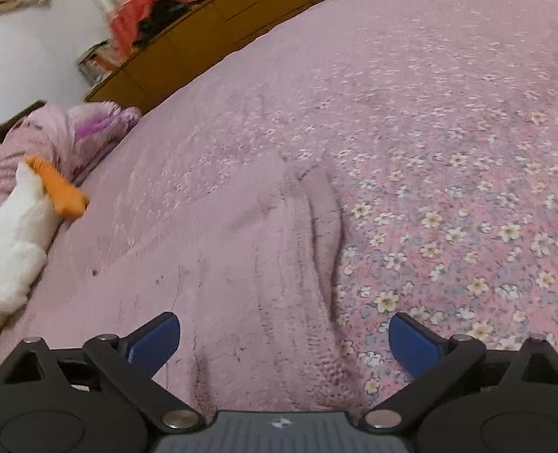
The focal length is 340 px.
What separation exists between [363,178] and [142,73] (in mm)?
2372

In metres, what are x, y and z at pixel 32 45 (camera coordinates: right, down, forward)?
(-1.826, -1.344, 1.762)

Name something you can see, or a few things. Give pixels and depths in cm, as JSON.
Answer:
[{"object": "pink quilt", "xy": [69, 133], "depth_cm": 110.6}]

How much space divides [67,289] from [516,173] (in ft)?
1.841

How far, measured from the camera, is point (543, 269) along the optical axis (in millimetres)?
117

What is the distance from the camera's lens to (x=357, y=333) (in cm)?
15.2

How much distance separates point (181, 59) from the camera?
2.072m

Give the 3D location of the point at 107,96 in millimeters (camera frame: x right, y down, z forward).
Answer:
(-1273, -969, 2174)

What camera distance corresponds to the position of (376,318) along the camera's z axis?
0.502 feet

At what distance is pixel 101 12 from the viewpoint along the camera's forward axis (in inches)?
80.93

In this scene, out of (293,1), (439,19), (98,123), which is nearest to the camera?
(439,19)

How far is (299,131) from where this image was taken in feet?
1.143

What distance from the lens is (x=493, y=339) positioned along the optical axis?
4.43 inches

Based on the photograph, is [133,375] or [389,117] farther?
[389,117]

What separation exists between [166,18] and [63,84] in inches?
35.66

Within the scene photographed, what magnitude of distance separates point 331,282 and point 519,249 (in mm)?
99

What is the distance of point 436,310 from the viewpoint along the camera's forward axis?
0.138 meters

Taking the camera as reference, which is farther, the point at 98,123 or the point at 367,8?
the point at 98,123
